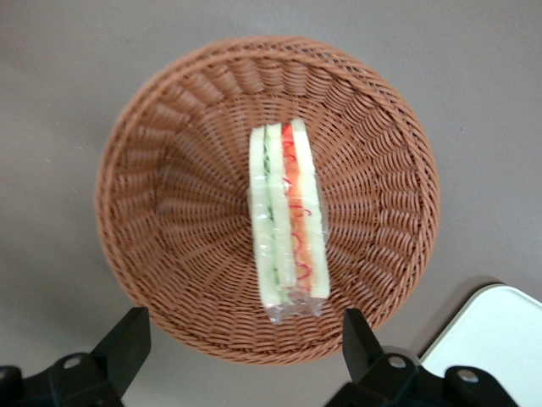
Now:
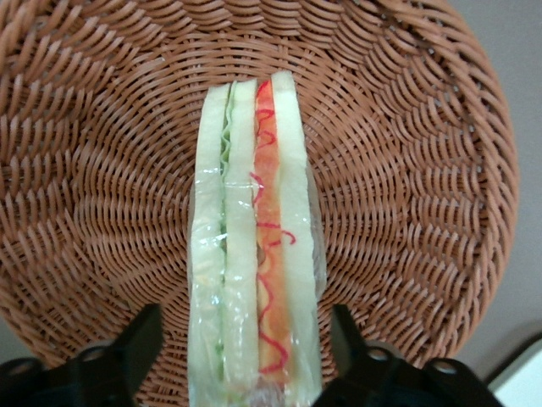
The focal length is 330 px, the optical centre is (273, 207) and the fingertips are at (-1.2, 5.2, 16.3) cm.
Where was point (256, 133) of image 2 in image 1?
[284, 155]
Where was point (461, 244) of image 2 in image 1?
[411, 219]
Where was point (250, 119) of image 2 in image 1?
[279, 147]
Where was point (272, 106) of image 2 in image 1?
[292, 139]
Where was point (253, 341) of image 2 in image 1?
[292, 264]
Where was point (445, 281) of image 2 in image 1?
[403, 244]
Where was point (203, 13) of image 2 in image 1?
[247, 83]
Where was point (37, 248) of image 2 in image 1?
[137, 234]
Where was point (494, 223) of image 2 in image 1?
[426, 204]
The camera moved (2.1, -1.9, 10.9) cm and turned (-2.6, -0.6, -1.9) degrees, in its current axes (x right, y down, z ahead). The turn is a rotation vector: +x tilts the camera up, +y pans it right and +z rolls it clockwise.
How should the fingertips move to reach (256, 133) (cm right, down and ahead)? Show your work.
Same point in image 1: (284, 155)
Lens distortion: small
With the camera's turn undone = (284, 155) rotated by (2.6, 0.6, 1.9) degrees = (290, 140)
Parallax in x = 290 - 256 = 34 px
Pixels from centre = 290 - 273 = 17 px
Depth = (focal length * move right - pixels from centre * move ahead) / parallax = (330 * 2.1 - 17 * 10.9) / 34 = (693 - 185.3) / 34 = 507.7 / 34 = 14.9 cm
Right of the camera = (x - centre x) * depth / focal length = (256 - 273) * 14.9 / 330 = -0.8 cm
Down from the camera = (y - centre y) * depth / focal length = (133 - 207) * 14.9 / 330 = -3.3 cm
From the fingertips = (right, down, depth) - fingertips = (-0.8, -3.3, 14.9) - (-1.2, 5.2, 16.3) = (0.4, -8.5, -1.4) cm
If I closed now, would that point be between the fingertips? no
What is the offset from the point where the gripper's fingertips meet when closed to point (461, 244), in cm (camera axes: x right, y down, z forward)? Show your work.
Same point in image 1: (411, 219)
Lens distortion: small
With the camera's turn undone = (411, 219) rotated by (2.6, 0.6, 1.9) degrees = (415, 209)
Parallax in x = 415 - 461 = -46 px
Pixels from centre = 415 - 273 = 142 px
Depth = (focal length * move right - pixels from centre * move ahead) / parallax = (330 * 2.1 - 142 * 10.9) / (-46) = (693 - 1547.8) / (-46) = -854.8 / (-46) = 18.6 cm
Right of the camera = (x - centre x) * depth / focal length = (461 - 273) * 18.6 / 330 = 10.6 cm
Down from the camera = (y - centre y) * depth / focal length = (244 - 207) * 18.6 / 330 = 2.1 cm
From the fingertips = (right, down, depth) - fingertips = (10.6, 2.1, 18.6) - (-1.2, 5.2, 16.3) = (11.8, -3.1, 2.3) cm
If I closed now, would that point be between the fingertips? no
